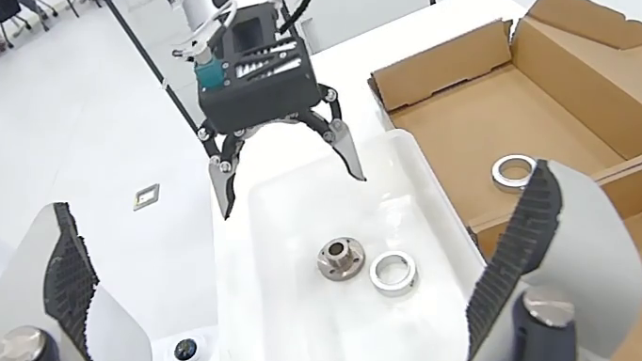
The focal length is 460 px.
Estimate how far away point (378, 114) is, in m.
0.69
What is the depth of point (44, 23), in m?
4.86
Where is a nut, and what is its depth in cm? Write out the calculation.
Pixel: (342, 258)
Opposite edges: (319, 270), (363, 248)
Span in pixels = sqrt((363 - 319)^2 + (270 - 248)^2) = 49 px
Real span ≈ 5.6 cm
Depth = focal length * real span / span in pixels = 460 * 5.6 / 49 = 52.6 cm
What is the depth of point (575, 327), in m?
0.07
